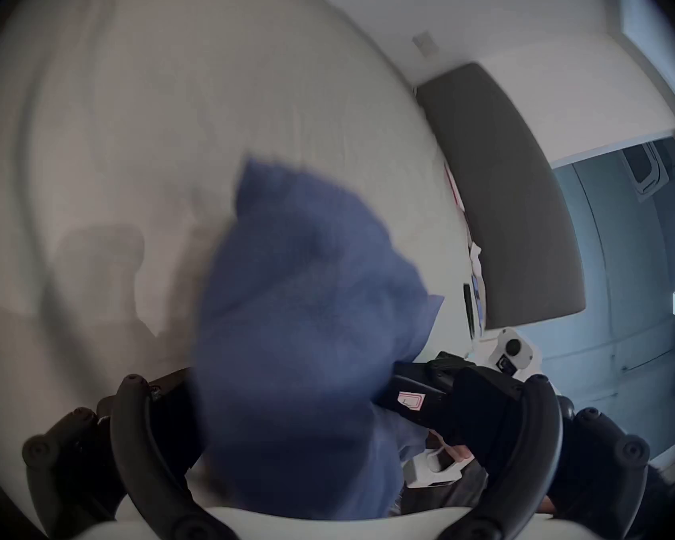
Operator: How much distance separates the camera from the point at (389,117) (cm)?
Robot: Approximately 37.4 cm.
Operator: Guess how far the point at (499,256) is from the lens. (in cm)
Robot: Approximately 83.7 cm.
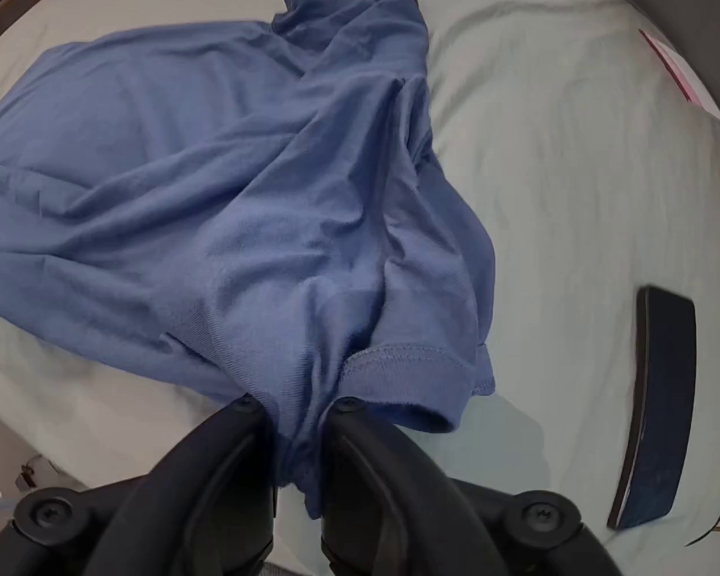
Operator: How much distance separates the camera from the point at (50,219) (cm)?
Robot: Approximately 15.3 cm.
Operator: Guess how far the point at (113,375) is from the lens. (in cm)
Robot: Approximately 14.6 cm.
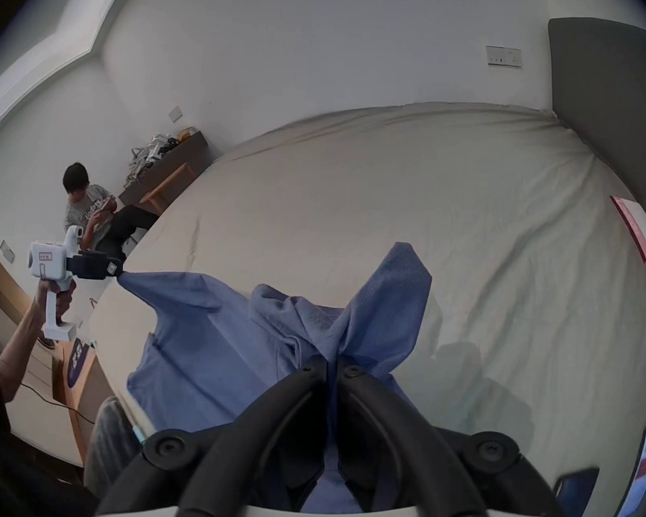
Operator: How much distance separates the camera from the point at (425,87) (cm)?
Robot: Approximately 80.4 cm.
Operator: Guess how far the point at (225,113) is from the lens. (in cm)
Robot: Approximately 128.1 cm.
